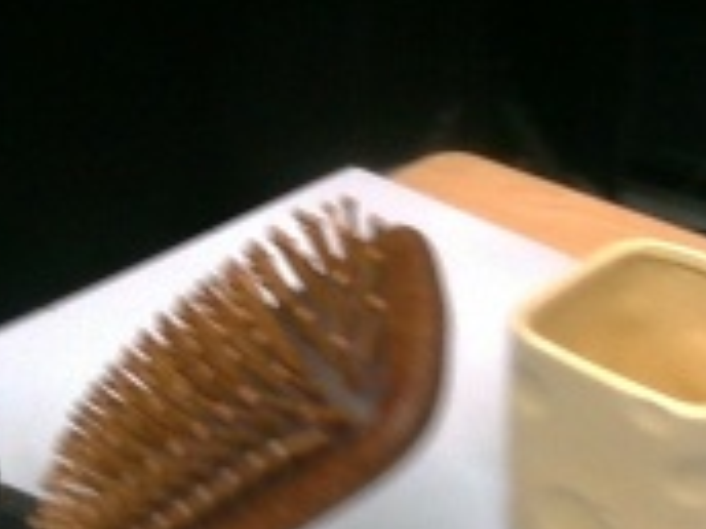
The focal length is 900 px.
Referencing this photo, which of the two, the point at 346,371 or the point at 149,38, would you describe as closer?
the point at 346,371

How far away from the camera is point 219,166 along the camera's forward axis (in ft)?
4.59

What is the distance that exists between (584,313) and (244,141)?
3.723 feet

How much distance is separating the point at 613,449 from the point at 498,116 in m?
1.45

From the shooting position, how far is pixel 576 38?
1.64 m

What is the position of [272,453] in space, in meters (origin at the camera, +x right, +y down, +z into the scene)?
(-0.016, 0.038, 0.176)

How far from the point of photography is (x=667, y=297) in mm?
334

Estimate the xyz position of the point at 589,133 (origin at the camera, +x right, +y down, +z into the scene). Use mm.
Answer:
(421, -234, 1675)

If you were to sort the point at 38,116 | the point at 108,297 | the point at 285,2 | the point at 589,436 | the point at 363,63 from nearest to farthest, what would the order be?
the point at 589,436 < the point at 108,297 < the point at 38,116 < the point at 285,2 < the point at 363,63

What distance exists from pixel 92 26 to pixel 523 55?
32.14 inches

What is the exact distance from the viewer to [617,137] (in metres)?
1.66

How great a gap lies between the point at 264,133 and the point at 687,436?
1223mm

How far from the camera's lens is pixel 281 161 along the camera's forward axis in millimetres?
1474

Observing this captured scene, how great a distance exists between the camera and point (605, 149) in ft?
5.45

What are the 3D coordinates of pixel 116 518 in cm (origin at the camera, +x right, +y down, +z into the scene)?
(-5.4, 5.8, 19.6)

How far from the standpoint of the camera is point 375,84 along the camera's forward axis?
1544mm

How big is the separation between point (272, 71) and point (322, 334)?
1.27 m

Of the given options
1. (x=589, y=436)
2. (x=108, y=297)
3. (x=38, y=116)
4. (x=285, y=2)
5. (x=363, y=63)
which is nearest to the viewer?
(x=589, y=436)

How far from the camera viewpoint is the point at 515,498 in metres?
0.33

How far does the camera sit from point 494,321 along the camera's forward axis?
48.3 centimetres

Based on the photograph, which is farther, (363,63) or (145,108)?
(363,63)

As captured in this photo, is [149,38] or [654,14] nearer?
[149,38]

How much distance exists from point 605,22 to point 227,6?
2.197 feet
